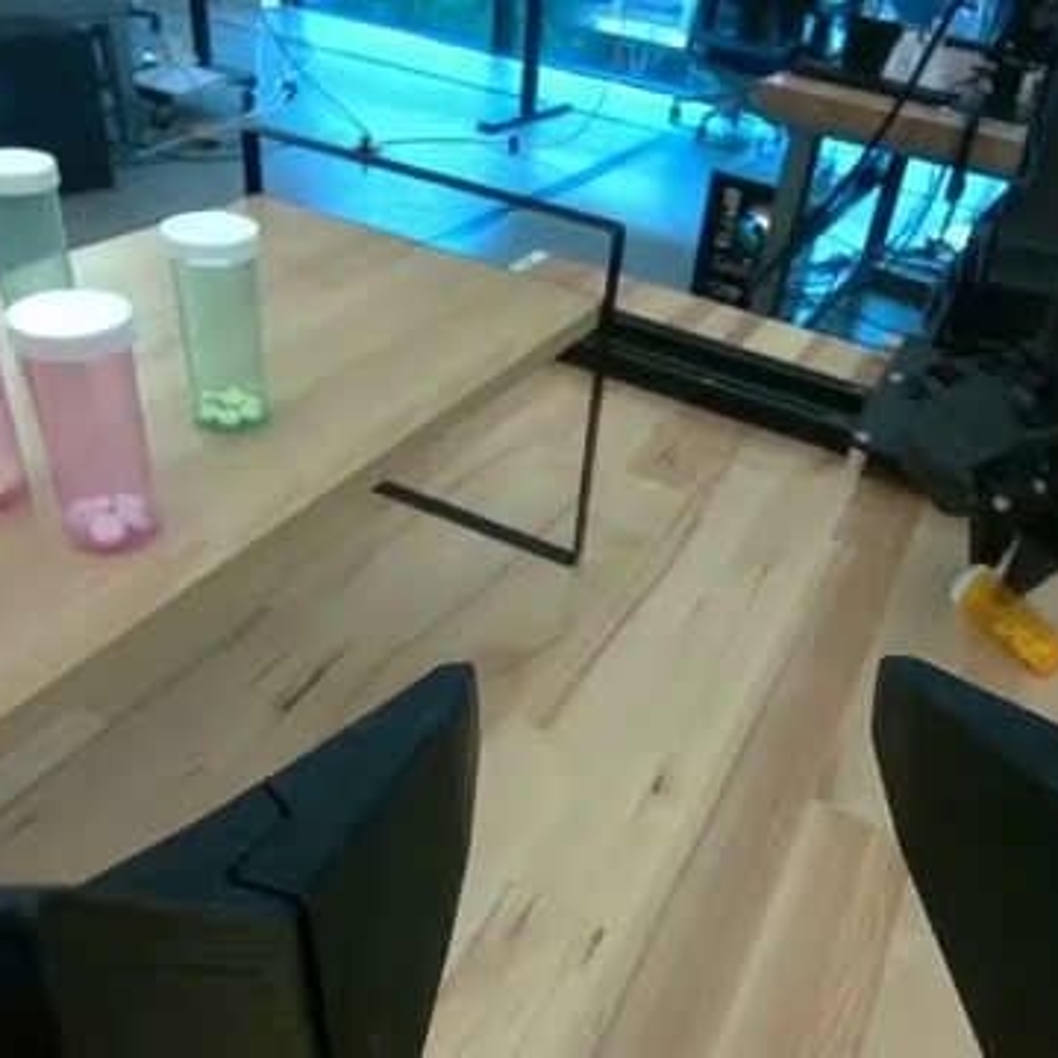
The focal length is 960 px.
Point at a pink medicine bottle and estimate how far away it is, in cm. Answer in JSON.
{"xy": [72, 324], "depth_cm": 21.3}
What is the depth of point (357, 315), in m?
0.38
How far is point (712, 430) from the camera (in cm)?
64.2
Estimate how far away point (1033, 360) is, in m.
0.44
